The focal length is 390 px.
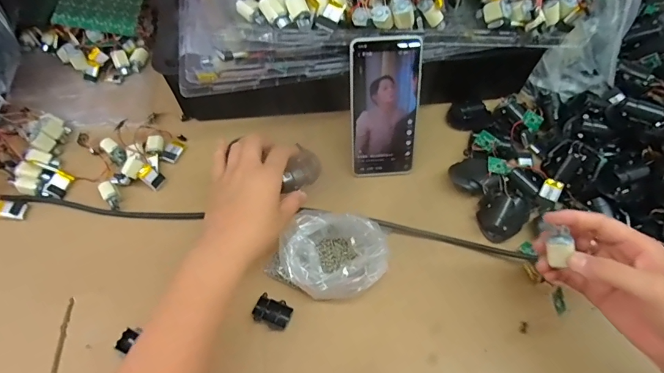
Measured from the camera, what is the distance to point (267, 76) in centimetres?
43.7

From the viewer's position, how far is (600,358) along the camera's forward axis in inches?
15.16

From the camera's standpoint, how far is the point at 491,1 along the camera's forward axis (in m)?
0.43

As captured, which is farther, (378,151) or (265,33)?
(378,151)

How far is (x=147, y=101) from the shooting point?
581 millimetres

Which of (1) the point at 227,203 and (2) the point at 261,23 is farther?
(2) the point at 261,23

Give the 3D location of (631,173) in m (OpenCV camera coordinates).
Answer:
(0.325, -0.014, 0.427)

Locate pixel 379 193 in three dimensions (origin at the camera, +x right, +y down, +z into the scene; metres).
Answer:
(0.067, 0.010, 0.560)

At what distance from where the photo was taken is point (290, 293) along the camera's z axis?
0.45 metres

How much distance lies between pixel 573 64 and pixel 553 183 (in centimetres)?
22.2

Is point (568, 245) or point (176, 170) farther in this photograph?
point (176, 170)

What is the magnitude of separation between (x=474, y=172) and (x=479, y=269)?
0.12 meters

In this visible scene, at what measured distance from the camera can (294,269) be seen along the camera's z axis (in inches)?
16.20

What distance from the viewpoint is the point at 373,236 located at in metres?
0.41

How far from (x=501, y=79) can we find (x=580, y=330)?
34.3 centimetres

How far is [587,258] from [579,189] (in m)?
0.17

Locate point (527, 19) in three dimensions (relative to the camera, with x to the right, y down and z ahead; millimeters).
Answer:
(210, -179, 422)

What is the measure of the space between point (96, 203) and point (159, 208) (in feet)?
0.28

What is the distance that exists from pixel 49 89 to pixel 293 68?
41.2 cm

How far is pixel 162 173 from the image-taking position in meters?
0.51

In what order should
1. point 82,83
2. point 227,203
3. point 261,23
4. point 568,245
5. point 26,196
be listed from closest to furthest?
point 568,245
point 227,203
point 261,23
point 26,196
point 82,83

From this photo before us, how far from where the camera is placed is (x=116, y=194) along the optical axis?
479mm

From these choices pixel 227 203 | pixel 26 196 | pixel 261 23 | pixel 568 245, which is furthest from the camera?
pixel 26 196
